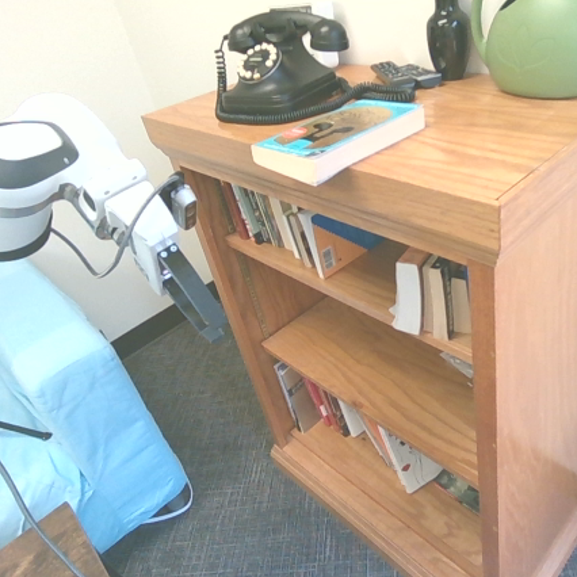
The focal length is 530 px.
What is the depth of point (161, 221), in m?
0.55
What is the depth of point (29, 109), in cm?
61.9
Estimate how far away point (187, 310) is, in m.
0.66
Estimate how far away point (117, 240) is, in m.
0.63
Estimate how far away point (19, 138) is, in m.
0.56
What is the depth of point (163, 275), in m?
0.67
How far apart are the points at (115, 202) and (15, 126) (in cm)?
14.4
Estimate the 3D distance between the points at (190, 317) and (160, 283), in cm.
6.1
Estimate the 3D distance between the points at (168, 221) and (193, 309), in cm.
14.8
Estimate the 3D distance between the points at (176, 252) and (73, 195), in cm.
15.6
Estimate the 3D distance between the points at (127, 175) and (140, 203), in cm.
4.6
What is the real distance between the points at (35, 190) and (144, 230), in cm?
13.8
